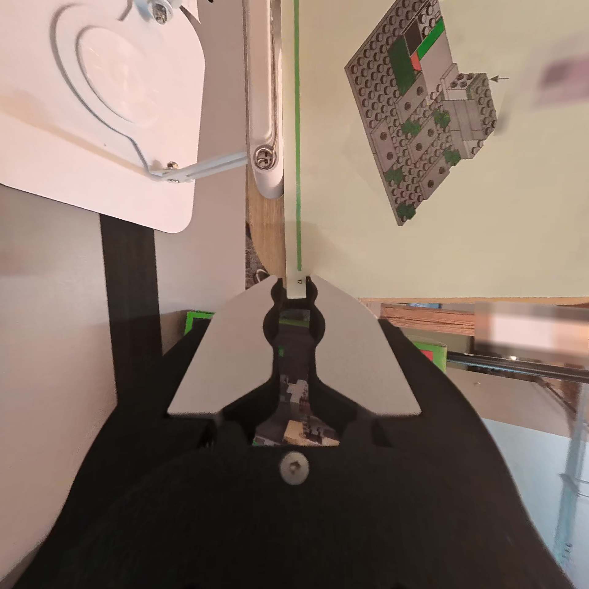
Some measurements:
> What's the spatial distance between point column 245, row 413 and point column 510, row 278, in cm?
About 15.8 cm
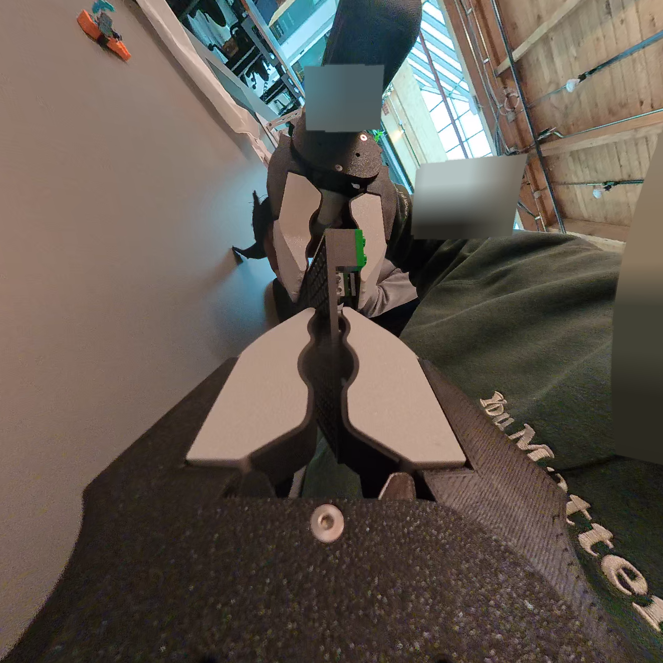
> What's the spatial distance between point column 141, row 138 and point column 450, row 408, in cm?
About 35.2 cm
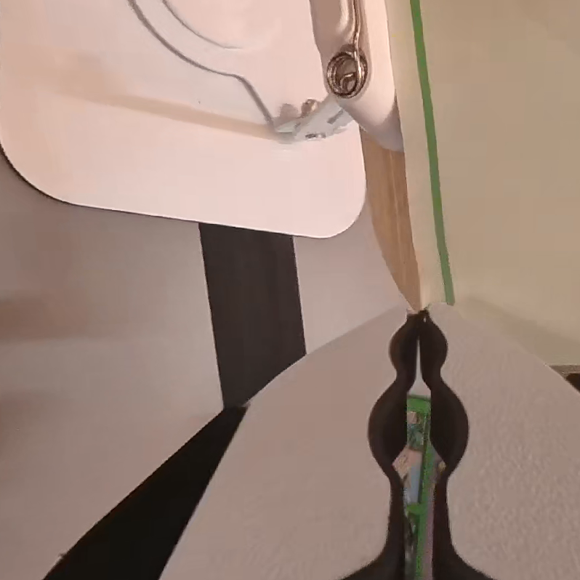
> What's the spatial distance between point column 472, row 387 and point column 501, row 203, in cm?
About 5.3 cm
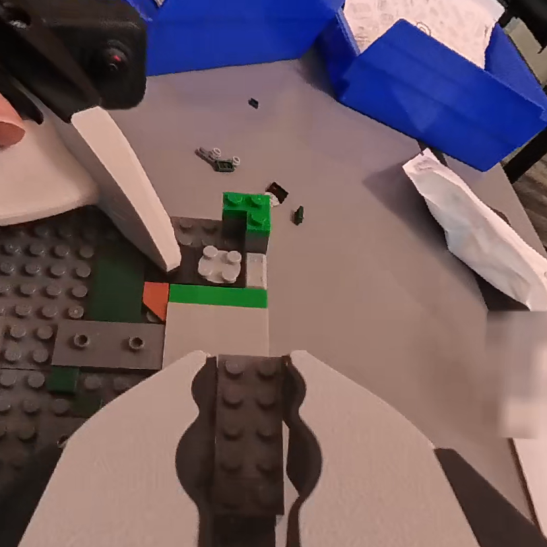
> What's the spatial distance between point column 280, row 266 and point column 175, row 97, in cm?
About 17.6 cm
